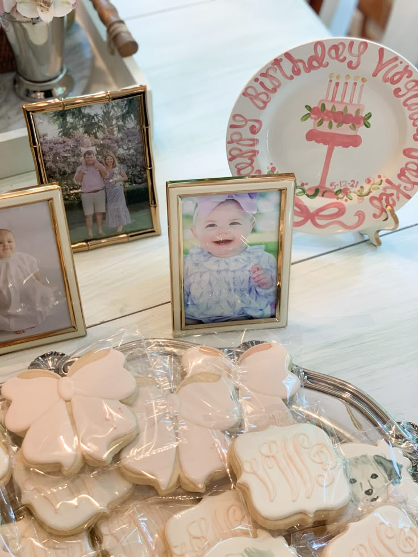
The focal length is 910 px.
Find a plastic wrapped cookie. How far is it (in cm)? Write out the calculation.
Position in the image: (289, 476)
Endpoints: (229, 449), (348, 501)
Size in the image = √((348 - 229)² + (501 - 449)²) = 130 px
Real size ≈ 10.0 cm
Depth = focal length × real size / size in the image = 910 × 10.0 / 130 = 70.0 cm
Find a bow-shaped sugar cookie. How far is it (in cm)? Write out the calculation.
Position in the image: (182, 434)
Endpoints: (142, 483), (225, 378)
Size in the image = √((225 - 142)² + (483 - 378)²) = 134 px
Real size ≈ 10.8 cm
Depth = focal length × real size / size in the image = 910 × 10.8 / 134 = 73.3 cm
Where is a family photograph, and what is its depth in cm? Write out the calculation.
Position in the image: (97, 167)
Endpoints: (82, 106), (117, 234)
Size in the image = √((117 - 82)² + (234 - 106)²) = 133 px
Real size ≈ 12.4 cm
Depth = focal length × real size / size in the image = 910 × 12.4 / 133 = 84.8 cm
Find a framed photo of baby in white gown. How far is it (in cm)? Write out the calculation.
Position in the image: (230, 252)
Endpoints: (220, 328), (239, 178)
Size in the image = √((239 - 220)² + (328 - 178)²) = 151 px
Real size ≈ 13.4 cm
Depth = focal length × real size / size in the image = 910 × 13.4 / 151 = 80.8 cm
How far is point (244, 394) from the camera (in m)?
0.769
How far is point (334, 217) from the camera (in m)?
0.902
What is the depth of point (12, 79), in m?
1.031
